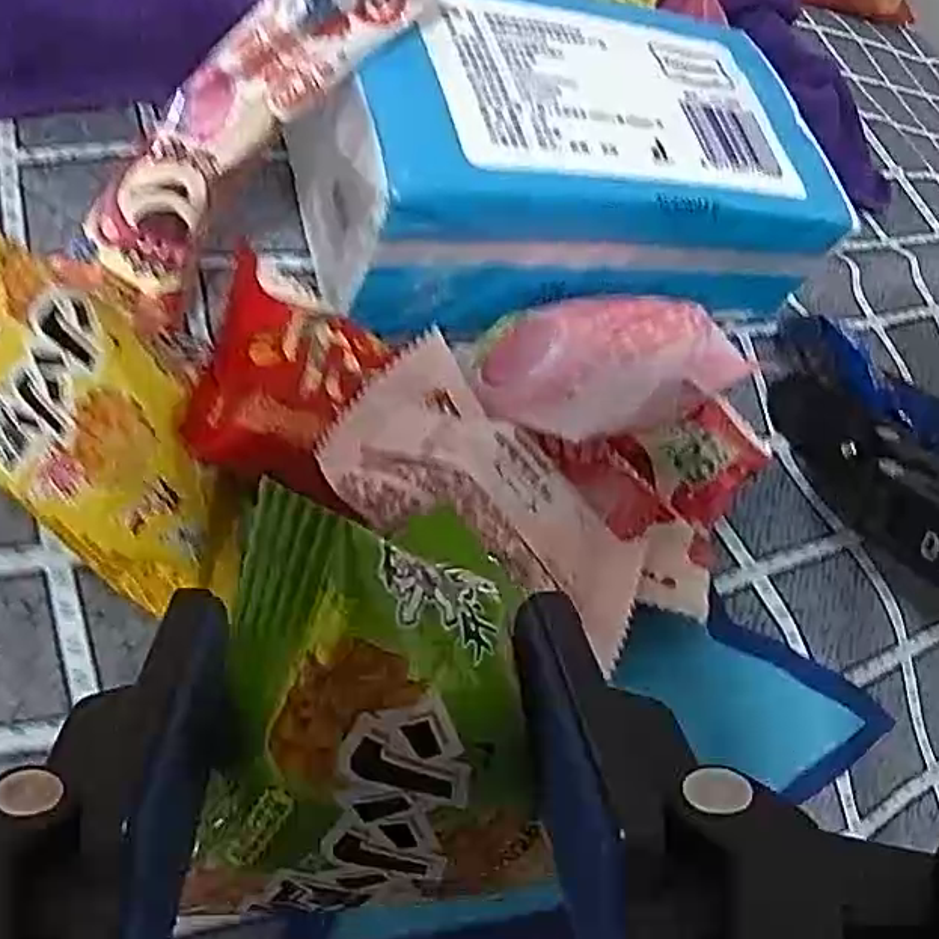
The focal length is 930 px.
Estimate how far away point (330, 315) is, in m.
0.202
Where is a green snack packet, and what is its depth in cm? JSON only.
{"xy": [371, 722], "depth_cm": 9.9}
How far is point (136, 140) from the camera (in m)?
0.252
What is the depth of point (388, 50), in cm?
21.5
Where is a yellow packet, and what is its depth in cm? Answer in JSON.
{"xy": [55, 406], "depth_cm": 15.7}
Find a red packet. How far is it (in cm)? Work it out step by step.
Pixel: (281, 376)
Edges: (212, 354), (358, 402)
Span in pixels = sqrt((358 - 212)^2 + (402 - 354)^2) = 154 px
Physical span ≈ 3.1 cm
Depth = focal length * physical span / span in pixels = 930 * 3.1 / 154 = 18.7 cm
